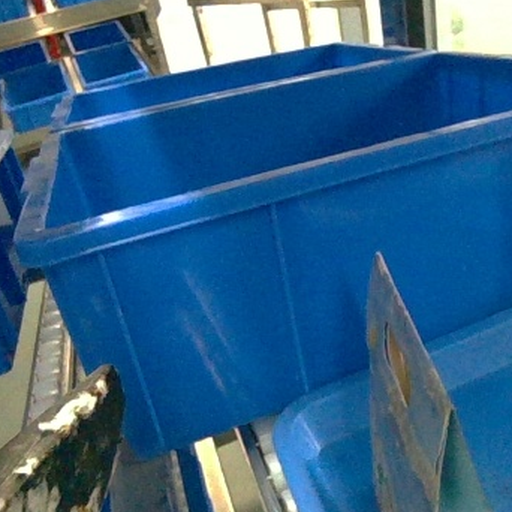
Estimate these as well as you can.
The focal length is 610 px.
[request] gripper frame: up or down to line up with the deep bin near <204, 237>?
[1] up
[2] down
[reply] [2]
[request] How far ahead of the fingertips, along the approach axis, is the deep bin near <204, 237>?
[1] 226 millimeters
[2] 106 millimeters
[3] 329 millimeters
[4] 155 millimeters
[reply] [1]
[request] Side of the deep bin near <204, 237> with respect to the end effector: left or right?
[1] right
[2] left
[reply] [2]
